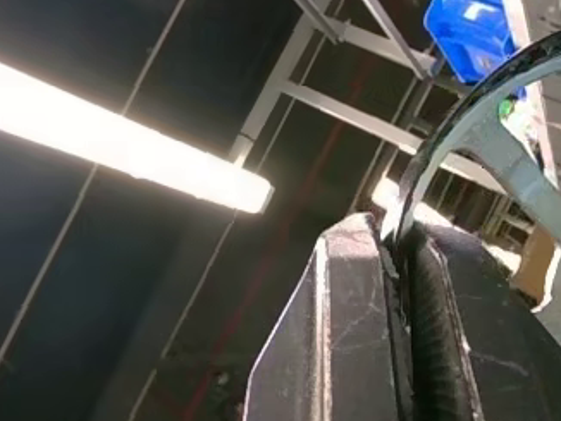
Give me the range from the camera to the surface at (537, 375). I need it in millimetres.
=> approximately 65 mm
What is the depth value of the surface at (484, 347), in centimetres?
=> approximately 6.7 cm
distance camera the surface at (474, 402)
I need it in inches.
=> approximately 2.4 in
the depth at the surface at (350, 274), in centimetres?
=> approximately 7.8 cm
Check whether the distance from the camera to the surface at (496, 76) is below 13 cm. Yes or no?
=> yes
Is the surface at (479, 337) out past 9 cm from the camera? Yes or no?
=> no
